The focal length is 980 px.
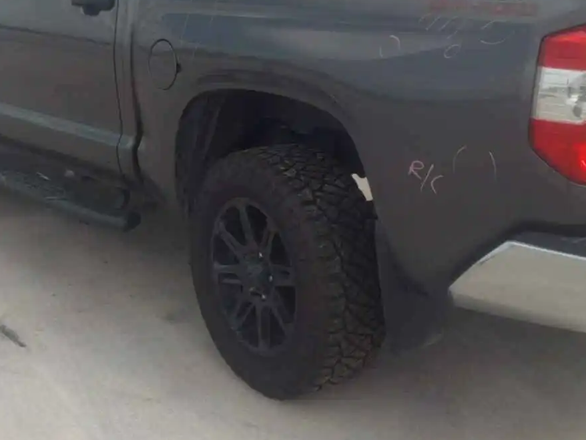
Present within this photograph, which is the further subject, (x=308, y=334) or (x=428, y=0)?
(x=308, y=334)

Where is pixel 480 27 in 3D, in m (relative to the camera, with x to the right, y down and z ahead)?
(0.49, -0.50, 2.55)

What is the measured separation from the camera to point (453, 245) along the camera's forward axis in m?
2.74

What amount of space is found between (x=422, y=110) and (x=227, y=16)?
862 mm

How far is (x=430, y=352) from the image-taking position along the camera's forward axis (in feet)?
12.7

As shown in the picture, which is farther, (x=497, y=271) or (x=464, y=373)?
(x=464, y=373)

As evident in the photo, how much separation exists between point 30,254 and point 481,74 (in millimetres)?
3000

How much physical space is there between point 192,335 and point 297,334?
917mm

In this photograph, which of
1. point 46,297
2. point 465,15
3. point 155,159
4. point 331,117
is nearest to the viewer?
point 465,15

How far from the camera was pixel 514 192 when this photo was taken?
2.58 meters

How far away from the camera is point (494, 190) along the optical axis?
2605mm

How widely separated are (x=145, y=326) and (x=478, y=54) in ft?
6.87

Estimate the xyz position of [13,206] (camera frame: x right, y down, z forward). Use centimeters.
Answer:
(-161, -8, 564)

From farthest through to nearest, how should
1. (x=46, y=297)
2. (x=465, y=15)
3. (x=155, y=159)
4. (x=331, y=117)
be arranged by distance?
1. (x=46, y=297)
2. (x=155, y=159)
3. (x=331, y=117)
4. (x=465, y=15)

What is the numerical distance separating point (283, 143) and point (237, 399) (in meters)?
0.92

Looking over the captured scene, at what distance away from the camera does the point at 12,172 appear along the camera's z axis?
15.1ft

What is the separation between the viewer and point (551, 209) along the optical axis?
2.55 meters

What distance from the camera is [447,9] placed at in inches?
103

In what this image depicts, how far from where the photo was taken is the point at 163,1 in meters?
3.47

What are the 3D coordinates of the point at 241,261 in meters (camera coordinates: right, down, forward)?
(-0.18, 0.14, 3.40)

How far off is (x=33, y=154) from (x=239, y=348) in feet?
5.26

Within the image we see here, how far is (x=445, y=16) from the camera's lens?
8.62 feet

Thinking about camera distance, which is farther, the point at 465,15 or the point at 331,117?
the point at 331,117
